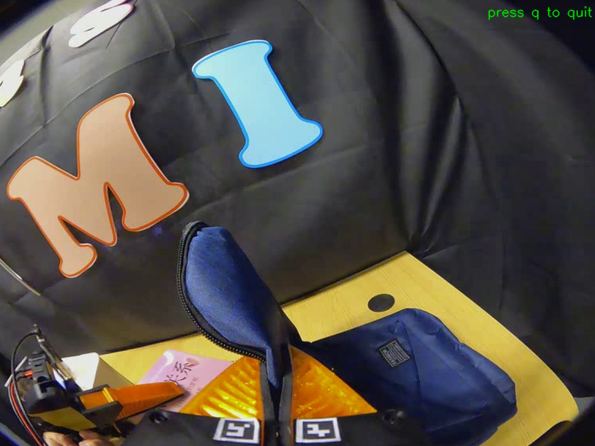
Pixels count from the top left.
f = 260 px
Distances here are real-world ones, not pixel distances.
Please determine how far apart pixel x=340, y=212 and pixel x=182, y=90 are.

17 inches.

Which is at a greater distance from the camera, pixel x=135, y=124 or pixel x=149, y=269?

Pixel x=149, y=269.

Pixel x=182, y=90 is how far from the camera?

15 inches.

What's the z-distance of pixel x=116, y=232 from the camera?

16 inches.

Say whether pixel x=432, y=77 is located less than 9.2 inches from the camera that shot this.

No.

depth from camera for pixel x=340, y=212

20 inches.

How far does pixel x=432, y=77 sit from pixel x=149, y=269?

32 inches.

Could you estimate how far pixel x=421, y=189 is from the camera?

21 inches.

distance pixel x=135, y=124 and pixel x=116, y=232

10 inches.

